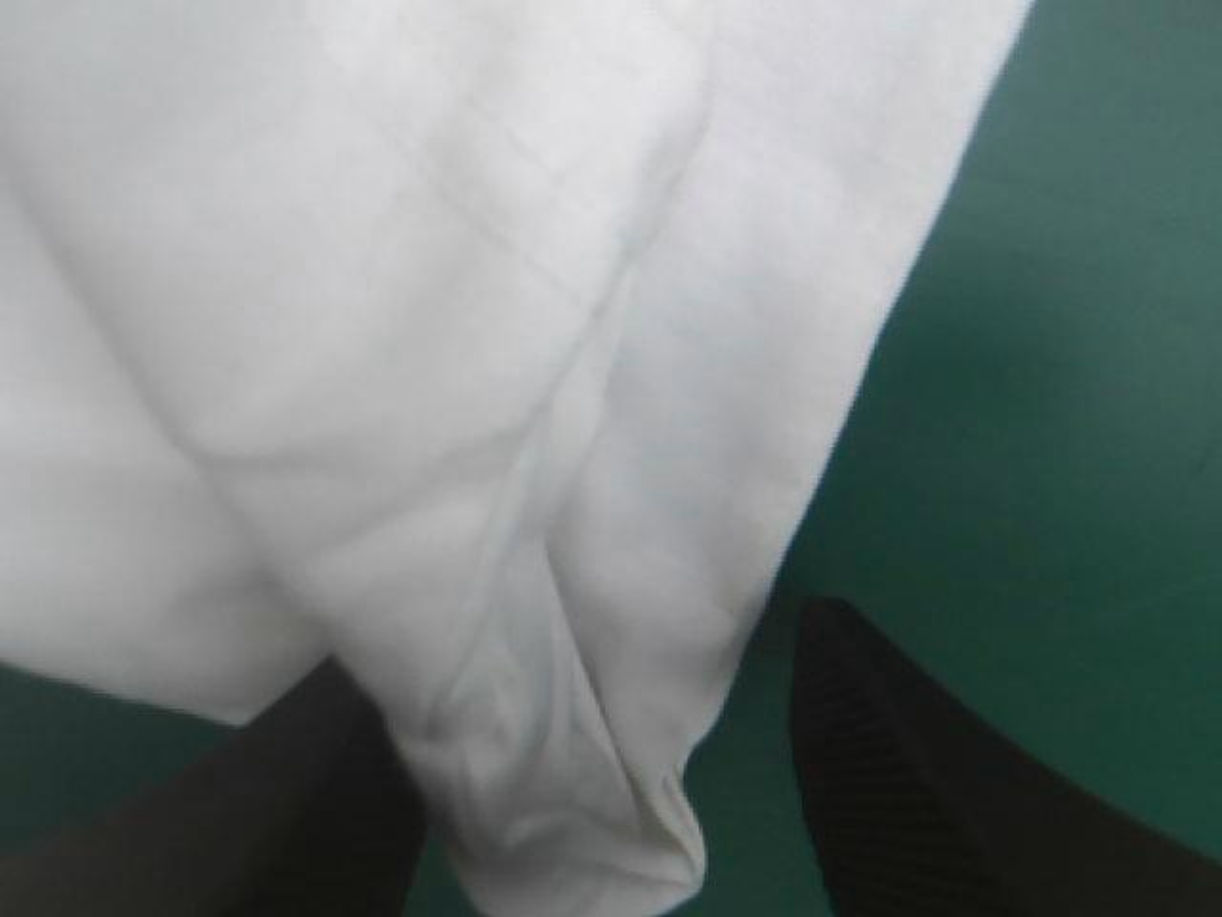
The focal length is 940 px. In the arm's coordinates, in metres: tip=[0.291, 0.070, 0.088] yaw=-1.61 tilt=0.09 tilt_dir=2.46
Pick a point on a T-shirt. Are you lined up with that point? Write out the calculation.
T-shirt: at (575, 805)
Spot straight below the gripper: (620, 648)
Offset right in the picture ≈ -0.004 m
Offset up in the picture ≈ -0.019 m
Picture right, in the arm's axes = (cos(yaw), sin(yaw)) = (cos(-1.61), sin(-1.61)) = (-0.039, -0.999)
Picture up, in the arm's axes = (-sin(yaw), cos(yaw)) = (0.999, -0.039)
Move = offset right × picture right + offset up × picture up = -0.004 × (-0.039, -0.999) + (-0.019) × (0.999, -0.039) = (-0.019, 0.005) m
Goal = tip + move = (0.291, 0.070) + (-0.019, 0.005) = (0.272, 0.075) m
Length of the move = √((-0.019)² + 0.005²) = 0.01965 m
Lined up (within 0.02 m)? 0.01965 < 0.02, so yes
